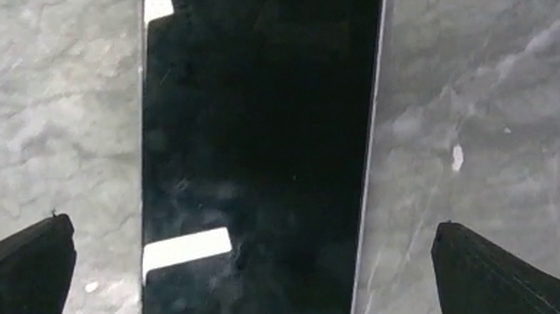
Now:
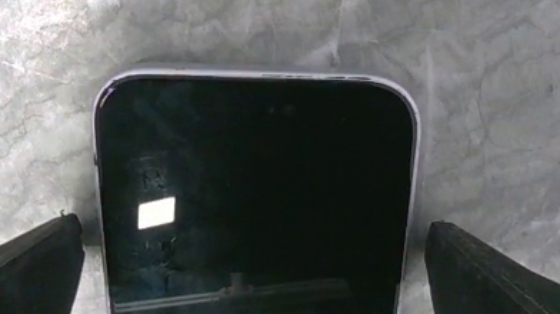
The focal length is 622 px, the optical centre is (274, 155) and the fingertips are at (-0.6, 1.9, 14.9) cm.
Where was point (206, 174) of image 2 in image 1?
[224, 4]
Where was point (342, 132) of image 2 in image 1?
out of view
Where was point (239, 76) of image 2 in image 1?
out of view
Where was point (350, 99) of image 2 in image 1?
out of view
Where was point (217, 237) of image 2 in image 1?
[229, 60]
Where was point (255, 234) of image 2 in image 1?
[259, 58]
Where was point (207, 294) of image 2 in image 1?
[219, 110]
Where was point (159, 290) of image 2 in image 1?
[181, 104]
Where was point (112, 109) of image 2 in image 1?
out of view
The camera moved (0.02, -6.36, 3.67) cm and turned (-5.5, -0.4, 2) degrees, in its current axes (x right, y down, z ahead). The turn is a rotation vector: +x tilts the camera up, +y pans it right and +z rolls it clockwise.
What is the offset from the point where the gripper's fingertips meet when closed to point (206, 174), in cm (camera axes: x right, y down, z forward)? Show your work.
In image 1: (224, 4)
Lens distortion: small
Without the rotation = (224, 4) rotated by (5.5, 0.4, -2) degrees = (221, -59)
Parallax in y = -59 − 174 = -233 px
Pixels from centre = -59 − 155 = -214 px
Depth = (focal length × move down − pixels from centre × move ahead) / parallax = (622 × (-6.36) − (-214) × 3.67) / (-233) = (-3955.92 − (-785.38)) / (-233) = -3170.54 / (-233) = 13.6 cm
Right of the camera = (x − centre x) × depth / focal length = (206 − 274) × 13.6 / 622 = -1.5 cm
Down from the camera = (y − centre y) × depth / focal length = (174 − 155) × 13.6 / 622 = 0.4 cm
Offset = (right, down, depth) − fingertips = (-1.5, 0.4, 13.6) − (-0.6, 1.9, 14.9) = (-0.9, -1.5, -1.3) cm
If I closed now, would that point be between the fingertips? no
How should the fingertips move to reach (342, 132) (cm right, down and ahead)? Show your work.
In image 1: out of view, so can't triangulate
Depth by eye ≈ 13.4 cm
Right of the camera = (x − centre x) × depth / focal length = (342 − 274) × 13.4 / 622 = 1.5 cm
Down from the camera = (y − centre y) × depth / focal length = (132 − 155) × 13.4 / 622 = -0.5 cm
Offset = (right, down, depth) − fingertips = (1.5, -0.5, 13.4) − (-0.6, 1.9, 14.9) = (2.1, -2.4, -1.5) cm
If I closed now, would that point be between the fingertips? no
